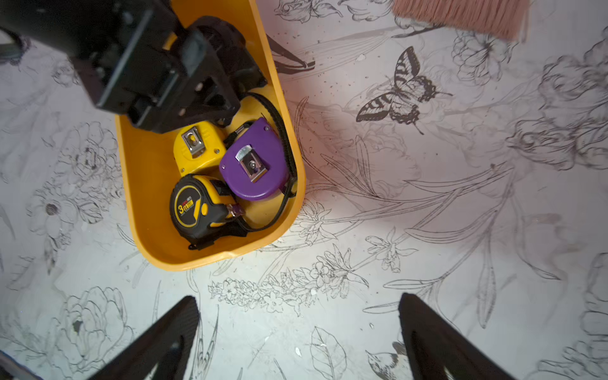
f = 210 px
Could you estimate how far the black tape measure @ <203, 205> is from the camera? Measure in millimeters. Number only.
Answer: 202
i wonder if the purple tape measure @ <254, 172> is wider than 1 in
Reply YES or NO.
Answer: YES
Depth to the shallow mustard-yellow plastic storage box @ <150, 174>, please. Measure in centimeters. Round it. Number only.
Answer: 22
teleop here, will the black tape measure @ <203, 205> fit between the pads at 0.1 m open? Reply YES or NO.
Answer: YES
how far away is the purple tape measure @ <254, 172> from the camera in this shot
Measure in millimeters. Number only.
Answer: 207
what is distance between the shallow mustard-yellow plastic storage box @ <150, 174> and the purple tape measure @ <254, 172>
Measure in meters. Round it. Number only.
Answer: 0.11
